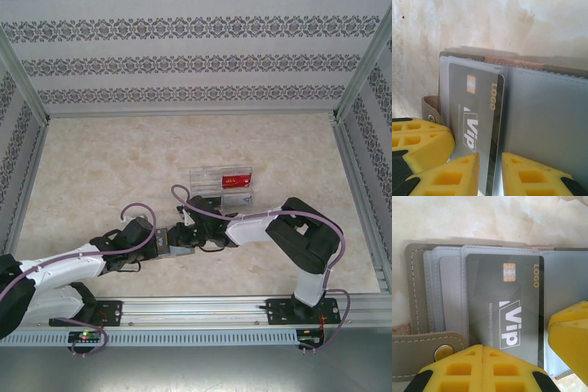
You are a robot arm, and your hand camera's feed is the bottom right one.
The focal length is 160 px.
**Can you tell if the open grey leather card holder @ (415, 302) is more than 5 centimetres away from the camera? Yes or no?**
yes

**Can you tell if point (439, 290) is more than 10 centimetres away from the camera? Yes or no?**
no

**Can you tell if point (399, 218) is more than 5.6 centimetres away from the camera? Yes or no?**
yes

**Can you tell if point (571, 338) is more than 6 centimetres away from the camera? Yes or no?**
yes

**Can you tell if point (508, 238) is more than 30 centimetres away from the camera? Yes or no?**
no

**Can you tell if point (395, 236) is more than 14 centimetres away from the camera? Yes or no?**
no

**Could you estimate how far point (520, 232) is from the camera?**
about 11.5 centimetres

